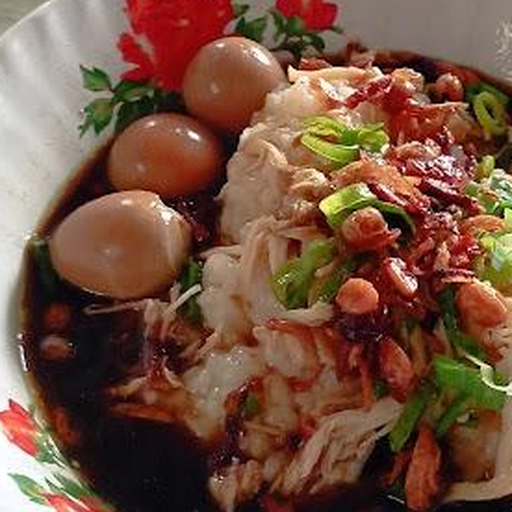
Estimate depth: the braised egg @ 121,245. I need it in inches. A rough figure will do. -> 17
Any idea how wide the braised egg @ 121,245 is? I need it in inches. A rough figure will do. -> 1
